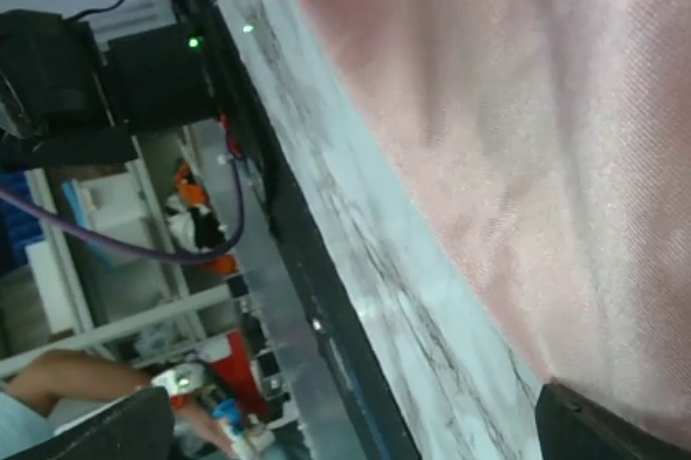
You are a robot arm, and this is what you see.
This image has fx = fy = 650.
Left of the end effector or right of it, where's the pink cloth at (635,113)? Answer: The answer is right.
